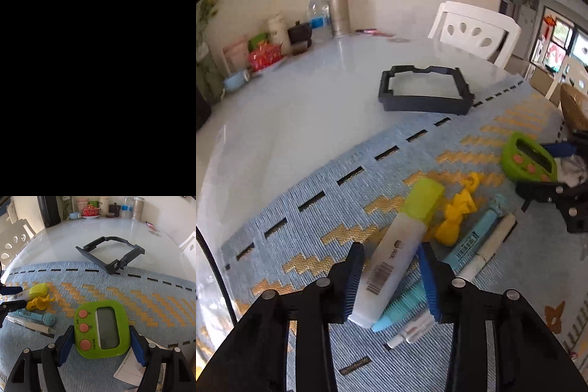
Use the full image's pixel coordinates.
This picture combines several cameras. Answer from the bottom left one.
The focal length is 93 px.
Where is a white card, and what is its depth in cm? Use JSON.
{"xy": [131, 369], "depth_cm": 9.5}
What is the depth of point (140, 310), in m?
0.133
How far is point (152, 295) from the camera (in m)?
0.144
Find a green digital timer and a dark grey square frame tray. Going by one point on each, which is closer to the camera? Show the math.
Green digital timer: pixel (101, 328), depth ≈ 10.3 cm
Dark grey square frame tray: pixel (111, 254), depth ≈ 19.3 cm
Compare the depths: 10.3 < 19.3
Closer: green digital timer
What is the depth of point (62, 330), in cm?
12.0
